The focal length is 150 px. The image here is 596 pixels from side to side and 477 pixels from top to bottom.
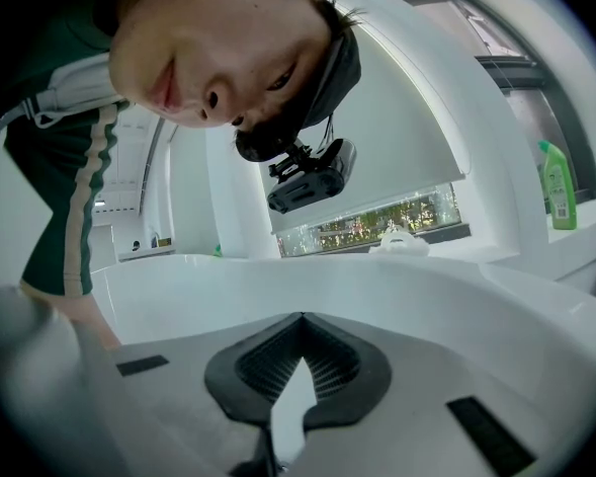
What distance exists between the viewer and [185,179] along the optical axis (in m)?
1.17

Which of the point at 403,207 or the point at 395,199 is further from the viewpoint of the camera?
the point at 403,207

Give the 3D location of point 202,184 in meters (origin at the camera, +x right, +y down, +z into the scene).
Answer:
(-0.693, -0.382, 0.984)

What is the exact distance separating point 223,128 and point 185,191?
0.89 metres

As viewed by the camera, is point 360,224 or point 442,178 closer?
point 442,178

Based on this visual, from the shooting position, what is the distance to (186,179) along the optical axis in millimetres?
1154

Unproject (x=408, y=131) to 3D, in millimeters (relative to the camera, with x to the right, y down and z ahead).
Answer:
(327, -320, 334)

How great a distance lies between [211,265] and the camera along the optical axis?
538 millimetres

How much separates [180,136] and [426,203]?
7.111 ft

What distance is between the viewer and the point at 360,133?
1.381 feet

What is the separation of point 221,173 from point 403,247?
0.72 meters

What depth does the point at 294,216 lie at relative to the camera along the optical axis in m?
0.60

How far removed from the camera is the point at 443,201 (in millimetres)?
420

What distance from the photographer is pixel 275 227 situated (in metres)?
0.65

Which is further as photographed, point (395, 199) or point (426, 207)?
point (426, 207)

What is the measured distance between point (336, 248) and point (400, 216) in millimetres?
314

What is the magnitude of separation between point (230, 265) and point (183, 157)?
4.689 feet

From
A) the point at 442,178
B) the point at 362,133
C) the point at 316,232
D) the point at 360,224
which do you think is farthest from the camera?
the point at 316,232

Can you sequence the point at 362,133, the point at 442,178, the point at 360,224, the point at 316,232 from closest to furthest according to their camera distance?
the point at 442,178 → the point at 362,133 → the point at 360,224 → the point at 316,232

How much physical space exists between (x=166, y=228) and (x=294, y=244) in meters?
1.59

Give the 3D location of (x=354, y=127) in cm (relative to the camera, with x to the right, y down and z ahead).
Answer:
(18.9, -37.8, 42.8)

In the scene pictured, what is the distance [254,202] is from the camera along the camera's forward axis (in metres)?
0.62

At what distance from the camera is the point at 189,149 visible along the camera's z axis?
1.10m
